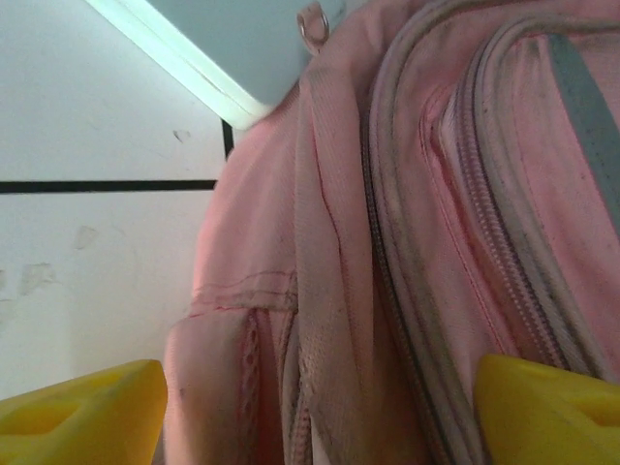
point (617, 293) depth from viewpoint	10.0 centimetres
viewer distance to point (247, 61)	12.8 centimetres
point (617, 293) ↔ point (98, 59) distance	16.9 centimetres
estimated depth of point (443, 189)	10.7 centimetres
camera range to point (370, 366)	8.9 centimetres
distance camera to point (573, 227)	10.5 centimetres
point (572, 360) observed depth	8.7 centimetres
